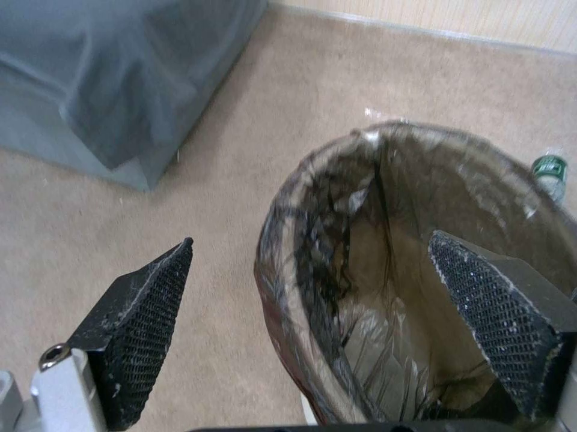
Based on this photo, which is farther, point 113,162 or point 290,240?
point 113,162

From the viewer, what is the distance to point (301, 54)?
0.868 metres

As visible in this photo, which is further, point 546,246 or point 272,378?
point 272,378

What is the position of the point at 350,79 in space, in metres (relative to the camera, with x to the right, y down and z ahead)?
(0.177, -0.295, 0.812)

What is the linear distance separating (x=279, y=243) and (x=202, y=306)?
0.932 ft

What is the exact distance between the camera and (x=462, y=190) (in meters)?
0.292

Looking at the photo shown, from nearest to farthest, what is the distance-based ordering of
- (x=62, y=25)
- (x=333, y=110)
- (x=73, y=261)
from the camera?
(x=62, y=25)
(x=73, y=261)
(x=333, y=110)

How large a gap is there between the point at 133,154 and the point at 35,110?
193mm

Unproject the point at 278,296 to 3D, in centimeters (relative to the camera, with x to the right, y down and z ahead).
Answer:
(-0.6, 4.5, 23.0)

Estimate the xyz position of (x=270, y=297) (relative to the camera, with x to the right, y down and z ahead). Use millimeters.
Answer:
(-14, 48, 246)

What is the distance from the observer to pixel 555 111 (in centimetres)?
75.6

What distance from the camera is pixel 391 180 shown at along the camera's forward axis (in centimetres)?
33.0

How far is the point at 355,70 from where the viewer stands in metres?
0.837

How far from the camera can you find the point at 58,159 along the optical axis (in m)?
0.607

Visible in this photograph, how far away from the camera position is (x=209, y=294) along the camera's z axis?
0.492 meters

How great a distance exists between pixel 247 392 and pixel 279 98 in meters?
0.544

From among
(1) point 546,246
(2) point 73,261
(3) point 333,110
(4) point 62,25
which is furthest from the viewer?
(3) point 333,110

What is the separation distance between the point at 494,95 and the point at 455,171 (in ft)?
2.229

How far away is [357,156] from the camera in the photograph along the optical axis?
0.303m

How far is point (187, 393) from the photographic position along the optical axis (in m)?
0.416

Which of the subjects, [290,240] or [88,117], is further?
[88,117]

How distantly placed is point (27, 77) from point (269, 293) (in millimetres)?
476

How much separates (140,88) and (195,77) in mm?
132
